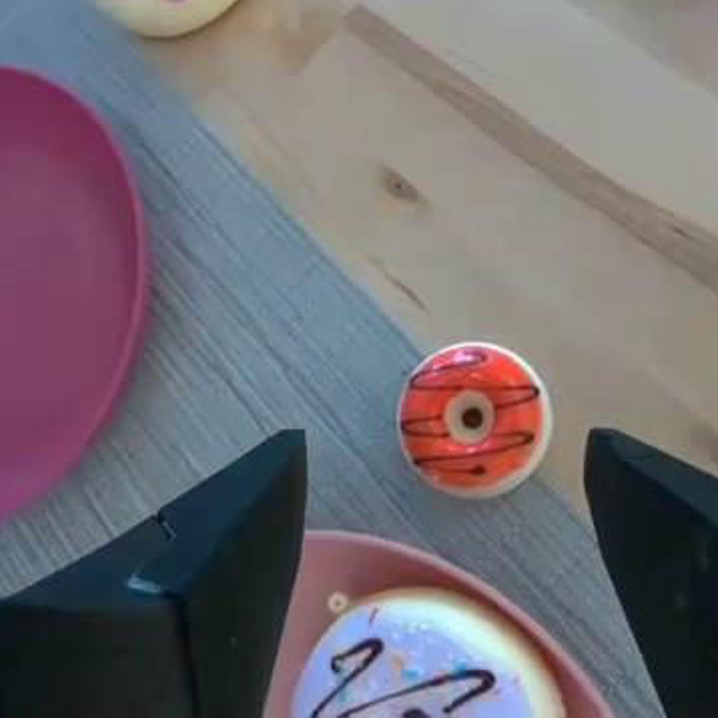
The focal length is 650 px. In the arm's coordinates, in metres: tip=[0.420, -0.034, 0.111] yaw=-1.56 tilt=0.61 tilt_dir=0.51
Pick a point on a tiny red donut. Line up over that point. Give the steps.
Tiny red donut: at (466, 420)
Spot straight below the gripper: (536, 466)
Error right in the picture ≈ -0.022 m
Error up in the picture ≈ 0.015 m
Picture right, in the arm's axes = (cos(yaw), sin(yaw)) = (cos(-1.56), sin(-1.56)) = (0.011, -1.000)
Picture up, in the arm's axes = (-sin(yaw), cos(yaw)) = (1.000, 0.011)
Move = error right * picture right + error up * picture up = -0.022 * (0.011, -1.000) + 0.015 * (1.000, 0.011) = (0.015, 0.022) m
Target = tip + move = (0.420, -0.034) + (0.015, 0.022) = (0.435, -0.012) m
Length of the move = sqrt(0.015^2 + 0.022^2) = 0.027 m
Lined up to begin with (within 0.02 m)? 0.027 >= 0.02, so no
